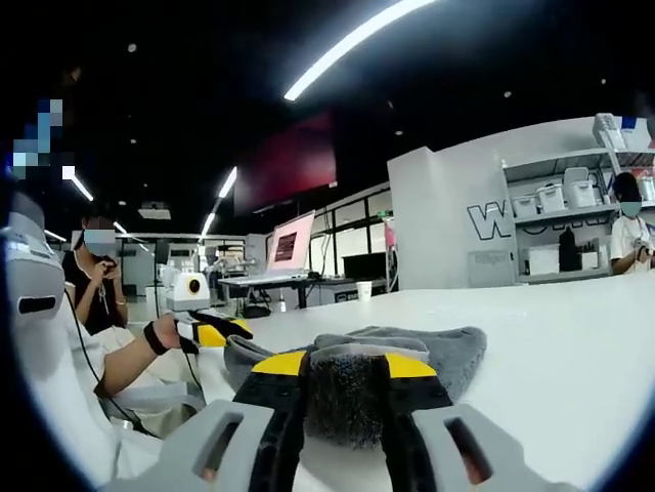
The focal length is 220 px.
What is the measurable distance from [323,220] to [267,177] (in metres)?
4.387

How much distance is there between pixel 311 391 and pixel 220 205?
5417mm

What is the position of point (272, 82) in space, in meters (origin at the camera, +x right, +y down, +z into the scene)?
(-0.698, -1.812, 1.624)

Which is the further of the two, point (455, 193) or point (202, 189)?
point (202, 189)

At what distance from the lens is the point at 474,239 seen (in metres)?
2.373

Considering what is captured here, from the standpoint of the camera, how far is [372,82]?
1.747 metres

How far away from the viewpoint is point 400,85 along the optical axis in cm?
175.6

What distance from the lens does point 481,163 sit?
7.261 ft

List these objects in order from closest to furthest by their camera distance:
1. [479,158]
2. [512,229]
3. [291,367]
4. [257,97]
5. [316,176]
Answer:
[291,367] → [316,176] → [512,229] → [257,97] → [479,158]

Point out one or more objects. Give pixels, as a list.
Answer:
- towel (405, 345)

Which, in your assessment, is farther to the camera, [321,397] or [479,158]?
[479,158]

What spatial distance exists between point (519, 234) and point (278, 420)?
9.370 ft

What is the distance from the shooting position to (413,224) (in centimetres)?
275.8

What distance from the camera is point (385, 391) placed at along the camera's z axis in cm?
7.5

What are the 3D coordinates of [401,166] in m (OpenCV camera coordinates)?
(0.904, -1.318, 2.881)

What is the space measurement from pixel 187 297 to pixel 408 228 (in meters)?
2.824

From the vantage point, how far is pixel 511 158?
1887mm

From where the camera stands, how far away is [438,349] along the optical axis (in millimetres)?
254
